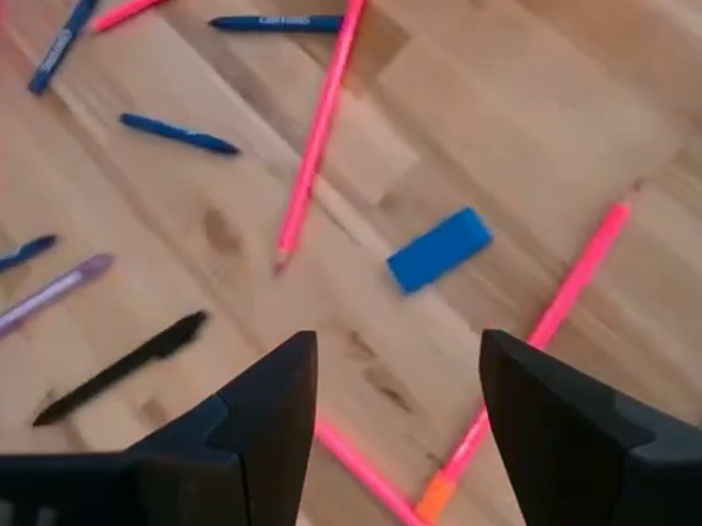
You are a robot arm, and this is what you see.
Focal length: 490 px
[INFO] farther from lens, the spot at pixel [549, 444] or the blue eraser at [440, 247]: The blue eraser at [440, 247].
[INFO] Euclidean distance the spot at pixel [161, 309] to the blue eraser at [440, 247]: 0.172m.
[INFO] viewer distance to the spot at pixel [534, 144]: 0.237m.
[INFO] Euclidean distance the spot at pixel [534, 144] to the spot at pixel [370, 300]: 0.112m.
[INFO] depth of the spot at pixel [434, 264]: 0.240m.
